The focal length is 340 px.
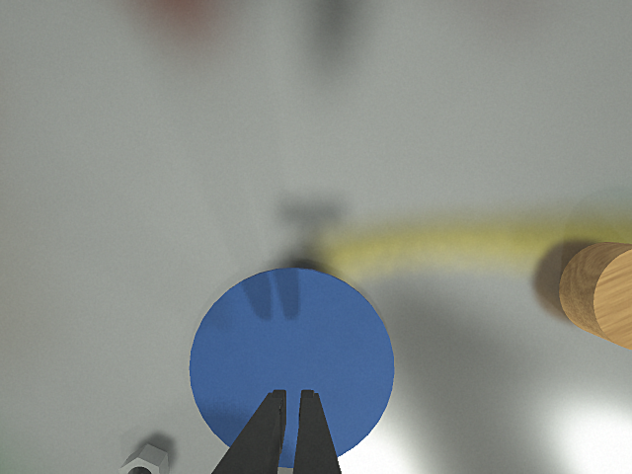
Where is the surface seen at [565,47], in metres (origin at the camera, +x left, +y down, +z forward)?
(-0.120, -0.091, 0.165)

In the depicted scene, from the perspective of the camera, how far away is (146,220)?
0.553 feet

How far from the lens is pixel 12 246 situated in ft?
0.554

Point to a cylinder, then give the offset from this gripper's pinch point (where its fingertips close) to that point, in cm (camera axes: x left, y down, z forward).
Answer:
(600, 291), offset (-13.5, -4.6, 1.1)

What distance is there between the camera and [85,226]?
0.168 m

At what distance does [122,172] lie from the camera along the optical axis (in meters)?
0.167

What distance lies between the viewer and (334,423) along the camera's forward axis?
0.172 metres

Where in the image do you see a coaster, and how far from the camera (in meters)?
[292,355], 0.170 meters

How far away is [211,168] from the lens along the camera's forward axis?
0.548 feet

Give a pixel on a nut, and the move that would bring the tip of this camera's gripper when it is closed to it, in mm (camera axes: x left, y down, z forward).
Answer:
(146, 459), offset (73, 39, 27)

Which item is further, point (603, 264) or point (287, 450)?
point (287, 450)

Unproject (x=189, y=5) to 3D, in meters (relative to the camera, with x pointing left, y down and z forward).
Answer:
(0.060, -0.109, 0.162)

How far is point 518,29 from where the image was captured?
0.538 feet

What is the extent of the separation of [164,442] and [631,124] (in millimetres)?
282

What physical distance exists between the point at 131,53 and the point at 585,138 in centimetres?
22.2

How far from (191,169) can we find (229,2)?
8.0cm

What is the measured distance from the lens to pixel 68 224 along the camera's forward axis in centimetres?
16.8

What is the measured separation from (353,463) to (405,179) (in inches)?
5.83

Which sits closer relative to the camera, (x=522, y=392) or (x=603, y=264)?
(x=603, y=264)
